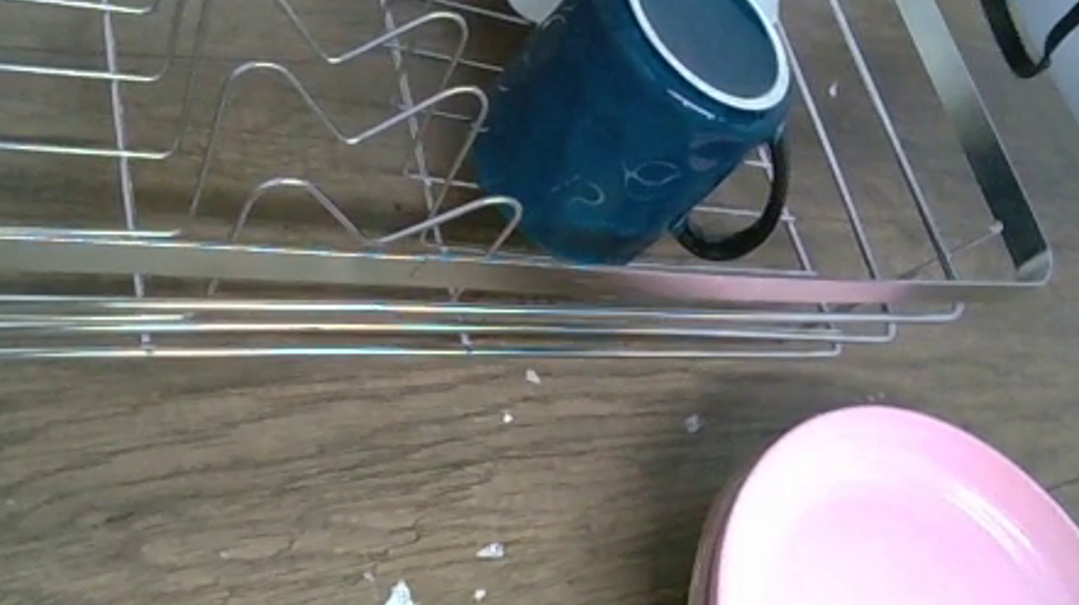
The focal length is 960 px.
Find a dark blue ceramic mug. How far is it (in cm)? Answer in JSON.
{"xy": [650, 84], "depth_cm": 29.9}
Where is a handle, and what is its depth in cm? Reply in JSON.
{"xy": [731, 245], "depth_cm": 38.5}
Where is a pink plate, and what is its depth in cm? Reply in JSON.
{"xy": [899, 567], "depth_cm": 37.2}
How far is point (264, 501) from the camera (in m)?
0.31
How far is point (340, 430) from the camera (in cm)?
33.0
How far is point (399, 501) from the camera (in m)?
0.33
